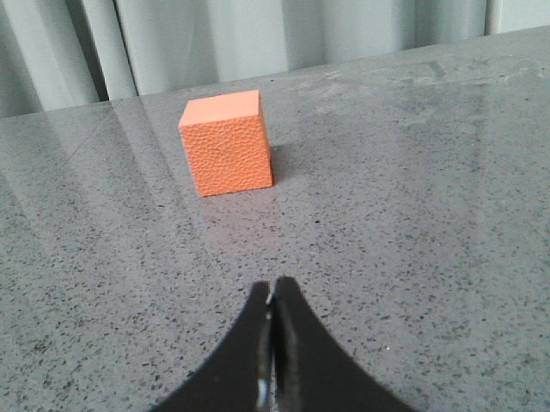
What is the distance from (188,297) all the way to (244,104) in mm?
156

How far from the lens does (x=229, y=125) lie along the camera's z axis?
0.302m

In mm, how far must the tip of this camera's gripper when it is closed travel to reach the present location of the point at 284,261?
131

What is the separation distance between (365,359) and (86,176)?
0.321 meters

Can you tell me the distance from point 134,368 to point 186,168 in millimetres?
215

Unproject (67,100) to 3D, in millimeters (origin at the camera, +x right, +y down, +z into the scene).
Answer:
(-307, -143, 641)

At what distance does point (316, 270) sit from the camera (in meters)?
0.235

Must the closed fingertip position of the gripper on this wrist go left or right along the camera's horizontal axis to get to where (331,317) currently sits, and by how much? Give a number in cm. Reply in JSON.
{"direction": "right", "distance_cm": 2.5}

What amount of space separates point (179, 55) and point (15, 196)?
332 mm

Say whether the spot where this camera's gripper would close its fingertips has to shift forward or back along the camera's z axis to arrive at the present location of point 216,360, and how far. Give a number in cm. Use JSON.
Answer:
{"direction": "back", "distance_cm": 4.0}

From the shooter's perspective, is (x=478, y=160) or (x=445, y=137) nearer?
(x=478, y=160)

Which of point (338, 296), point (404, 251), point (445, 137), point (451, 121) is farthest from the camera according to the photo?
point (451, 121)

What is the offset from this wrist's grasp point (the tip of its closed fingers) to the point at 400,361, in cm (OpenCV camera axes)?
(5.0, 3.7, 6.2)

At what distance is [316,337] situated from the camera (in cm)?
8.2

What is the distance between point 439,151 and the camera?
33.7cm

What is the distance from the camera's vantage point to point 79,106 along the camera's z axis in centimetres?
64.0

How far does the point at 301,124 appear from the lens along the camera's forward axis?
43.8cm

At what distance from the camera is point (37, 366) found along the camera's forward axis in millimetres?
207

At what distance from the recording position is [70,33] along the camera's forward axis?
0.601 meters

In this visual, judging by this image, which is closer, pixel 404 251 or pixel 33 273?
pixel 404 251

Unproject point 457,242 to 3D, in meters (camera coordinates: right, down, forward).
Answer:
(0.104, 0.026, 0.238)

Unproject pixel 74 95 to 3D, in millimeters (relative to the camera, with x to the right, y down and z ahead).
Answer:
(-294, -149, 634)

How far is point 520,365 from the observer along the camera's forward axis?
168 millimetres

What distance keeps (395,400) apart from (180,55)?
63.3 centimetres

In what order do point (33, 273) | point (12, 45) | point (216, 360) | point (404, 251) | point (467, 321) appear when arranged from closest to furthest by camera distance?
point (216, 360) < point (467, 321) < point (404, 251) < point (33, 273) < point (12, 45)

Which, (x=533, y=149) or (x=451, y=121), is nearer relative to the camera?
(x=533, y=149)

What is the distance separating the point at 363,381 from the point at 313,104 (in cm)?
44.1
